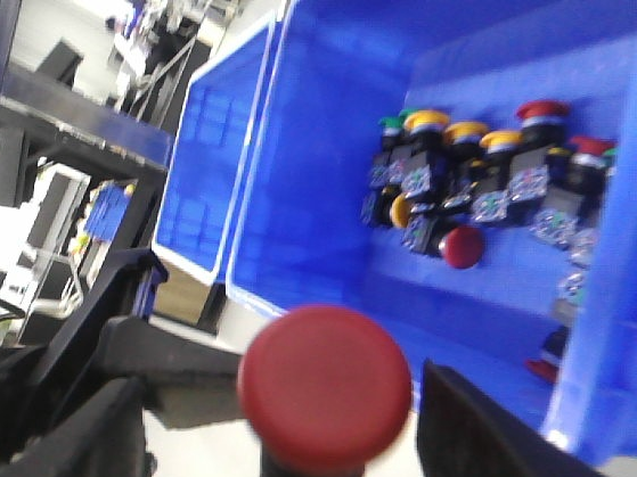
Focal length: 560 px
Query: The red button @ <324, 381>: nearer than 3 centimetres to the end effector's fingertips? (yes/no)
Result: Yes
